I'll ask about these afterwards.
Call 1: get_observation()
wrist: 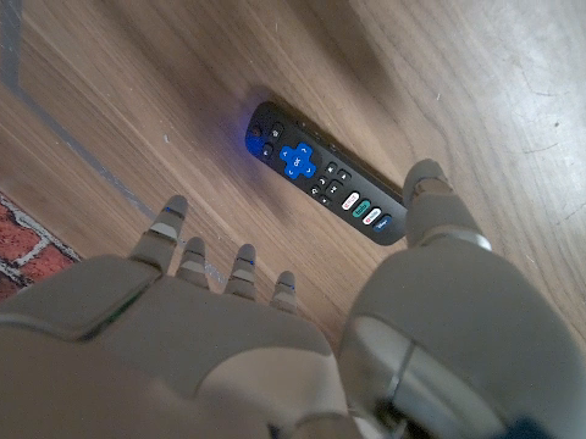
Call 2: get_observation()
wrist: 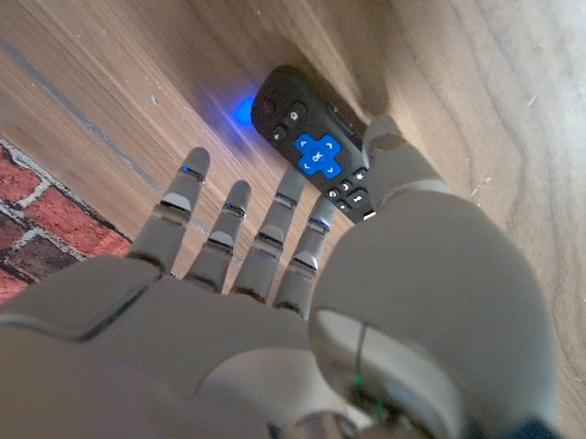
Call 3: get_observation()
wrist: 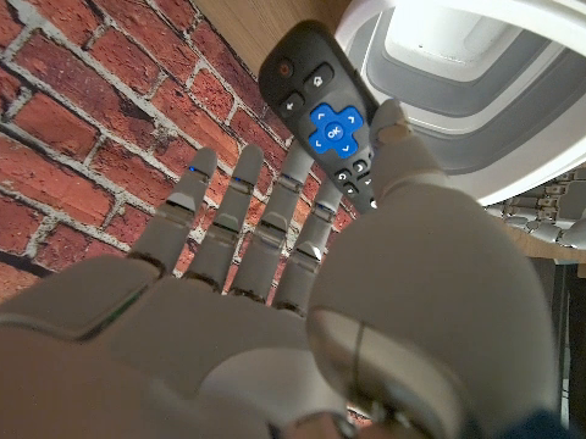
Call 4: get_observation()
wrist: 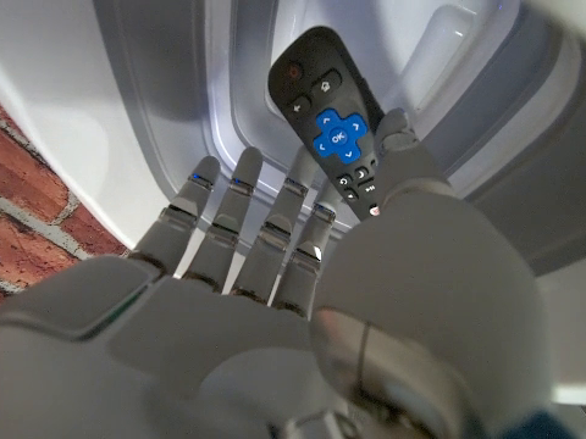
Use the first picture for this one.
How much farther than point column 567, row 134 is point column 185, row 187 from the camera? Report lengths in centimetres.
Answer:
about 12.0 centimetres
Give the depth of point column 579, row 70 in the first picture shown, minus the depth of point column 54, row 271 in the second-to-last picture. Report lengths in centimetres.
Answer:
-22.0 centimetres
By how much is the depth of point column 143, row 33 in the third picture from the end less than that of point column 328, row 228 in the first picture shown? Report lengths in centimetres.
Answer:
8.7 centimetres
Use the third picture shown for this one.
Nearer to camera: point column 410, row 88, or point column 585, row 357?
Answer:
point column 410, row 88
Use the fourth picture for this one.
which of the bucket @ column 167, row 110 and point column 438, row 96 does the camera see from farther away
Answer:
point column 438, row 96
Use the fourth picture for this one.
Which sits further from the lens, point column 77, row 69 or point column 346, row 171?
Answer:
point column 346, row 171
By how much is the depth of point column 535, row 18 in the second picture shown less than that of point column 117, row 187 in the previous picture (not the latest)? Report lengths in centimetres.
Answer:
32.5 centimetres
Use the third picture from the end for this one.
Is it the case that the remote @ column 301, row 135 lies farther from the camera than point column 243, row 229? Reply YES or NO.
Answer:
NO
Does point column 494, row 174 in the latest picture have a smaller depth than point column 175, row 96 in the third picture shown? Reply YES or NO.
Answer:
YES
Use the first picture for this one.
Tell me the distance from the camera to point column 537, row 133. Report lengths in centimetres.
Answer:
about 16.2 centimetres
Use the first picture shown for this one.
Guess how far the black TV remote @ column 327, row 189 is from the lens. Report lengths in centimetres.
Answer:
about 20.3 centimetres
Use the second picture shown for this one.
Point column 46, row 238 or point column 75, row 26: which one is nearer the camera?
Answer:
point column 75, row 26
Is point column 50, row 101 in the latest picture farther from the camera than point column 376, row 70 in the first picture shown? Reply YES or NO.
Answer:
NO
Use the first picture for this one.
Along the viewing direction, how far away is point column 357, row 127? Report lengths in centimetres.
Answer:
about 19.1 centimetres
